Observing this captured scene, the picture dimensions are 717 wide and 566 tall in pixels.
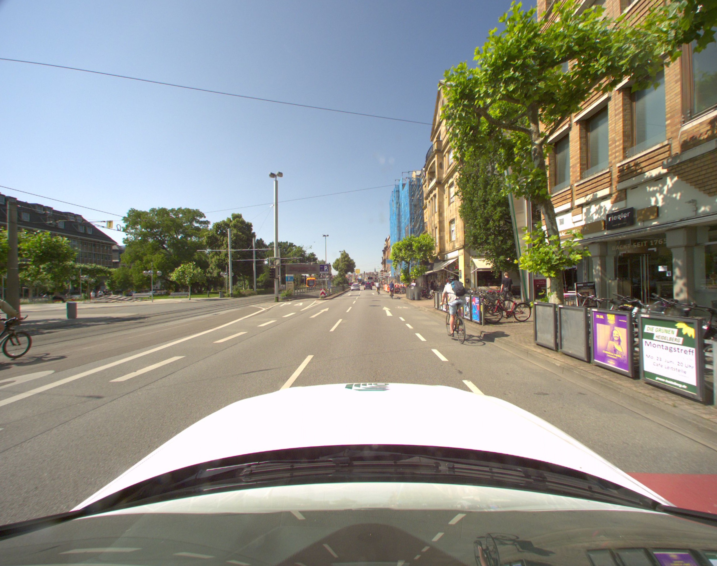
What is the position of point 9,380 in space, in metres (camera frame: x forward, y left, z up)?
(5.08, 6.70, -1.86)

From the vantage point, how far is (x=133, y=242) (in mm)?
56599

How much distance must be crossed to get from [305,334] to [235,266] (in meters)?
45.6

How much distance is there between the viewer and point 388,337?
24.9ft

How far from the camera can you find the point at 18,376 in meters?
5.42

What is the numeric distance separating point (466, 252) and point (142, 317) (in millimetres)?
23854

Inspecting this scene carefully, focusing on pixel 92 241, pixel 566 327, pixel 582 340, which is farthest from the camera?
pixel 92 241

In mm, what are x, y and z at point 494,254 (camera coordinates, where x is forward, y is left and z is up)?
(20600, -10024, 2046)

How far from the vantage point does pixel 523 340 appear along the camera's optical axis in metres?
6.48

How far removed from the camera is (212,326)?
11490 millimetres

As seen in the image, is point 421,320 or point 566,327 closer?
point 566,327

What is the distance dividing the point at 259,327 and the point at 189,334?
2.39 meters

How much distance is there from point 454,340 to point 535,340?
1846 mm

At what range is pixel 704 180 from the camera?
6.40 metres

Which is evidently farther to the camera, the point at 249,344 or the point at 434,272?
the point at 434,272

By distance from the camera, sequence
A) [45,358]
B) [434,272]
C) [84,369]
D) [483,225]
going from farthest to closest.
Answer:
[434,272] > [483,225] > [45,358] > [84,369]

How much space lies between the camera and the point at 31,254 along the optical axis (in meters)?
14.6

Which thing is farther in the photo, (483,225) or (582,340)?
(483,225)

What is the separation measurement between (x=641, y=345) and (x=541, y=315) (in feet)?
7.01

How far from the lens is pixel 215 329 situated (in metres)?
10.7

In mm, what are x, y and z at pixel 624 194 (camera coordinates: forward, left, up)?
(8606, -8383, 2758)

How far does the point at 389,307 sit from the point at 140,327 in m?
13.1

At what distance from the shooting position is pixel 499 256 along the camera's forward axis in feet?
62.5
